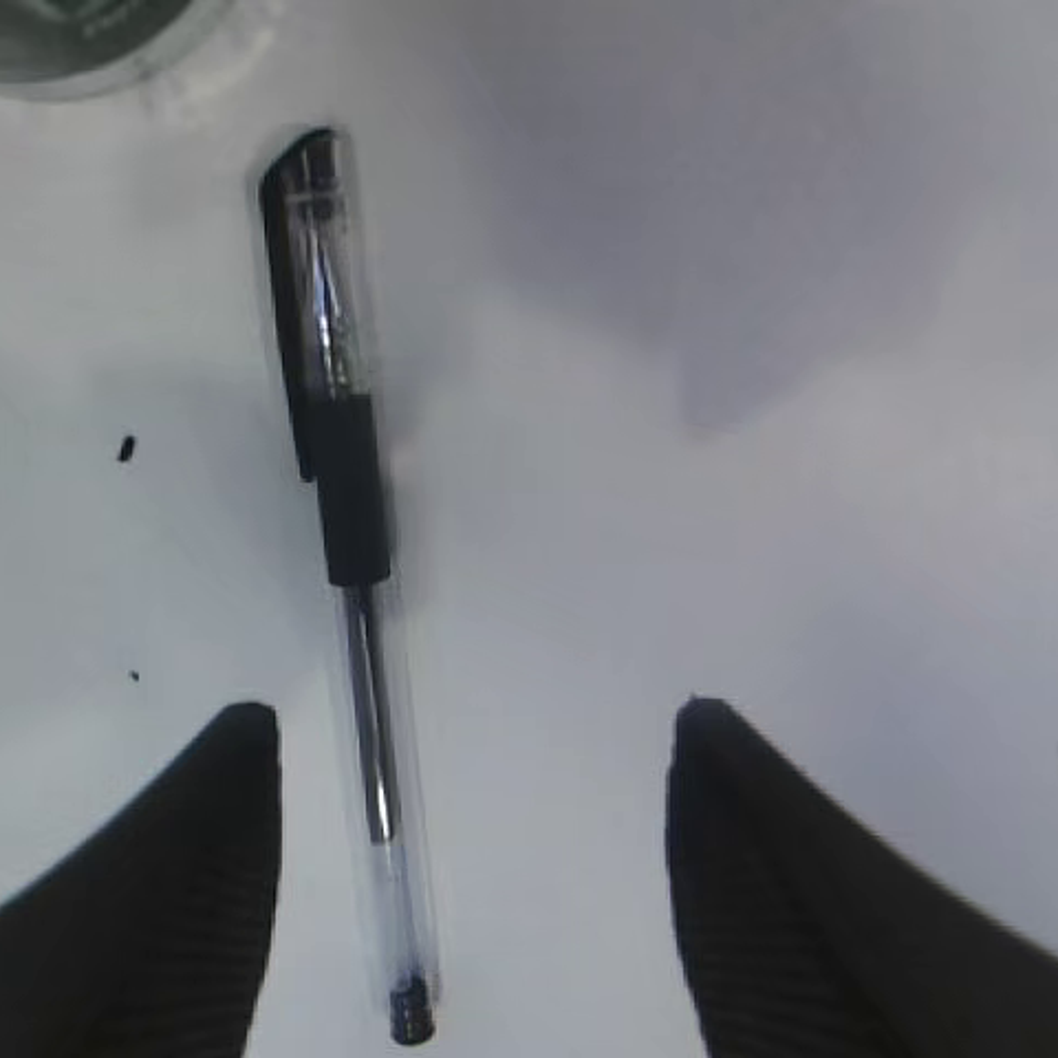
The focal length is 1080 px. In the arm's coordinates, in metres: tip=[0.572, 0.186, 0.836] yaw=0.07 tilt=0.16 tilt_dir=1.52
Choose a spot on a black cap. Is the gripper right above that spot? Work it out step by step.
Black cap: at (340, 552)
Going straight down, the gripper lands at: (466, 613)
Offset right in the picture ≈ -0.020 m
Offset up in the picture ≈ 0.011 m
Picture right, in the arm's axes = (cos(yaw), sin(yaw)) = (cos(0.07), sin(0.07)) = (0.998, 0.070)
Picture up, in the arm's axes = (-sin(yaw), cos(yaw)) = (-0.070, 0.998)
Move = offset right × picture right + offset up × picture up = -0.020 × (0.998, 0.070) + 0.011 × (-0.070, 0.998) = (-0.021, 0.010) m
Goal = tip + move = (0.572, 0.186) + (-0.021, 0.010) = (0.551, 0.196) m
Distance to move = √((-0.021)² + 0.010²) = 0.023 m
Lined up (within 0.02 m)? 0.023 ≥ 0.02, so no
